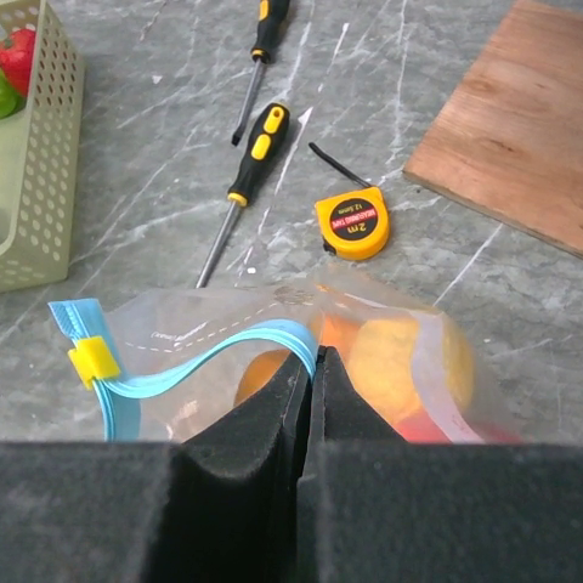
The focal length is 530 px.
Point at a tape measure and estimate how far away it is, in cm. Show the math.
Pixel: (352, 213)
Opposite edges: (314, 205), (381, 192)
Size in pixels = √((381 − 314)² + (205 − 192)²) = 68 px
Real size ≈ 5.7 cm
Distance from the camera = focal length × real size / size in pixels = 530 × 5.7 / 68 = 44.4 cm
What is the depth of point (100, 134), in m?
0.539
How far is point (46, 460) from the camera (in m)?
0.033
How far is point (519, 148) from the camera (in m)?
0.441
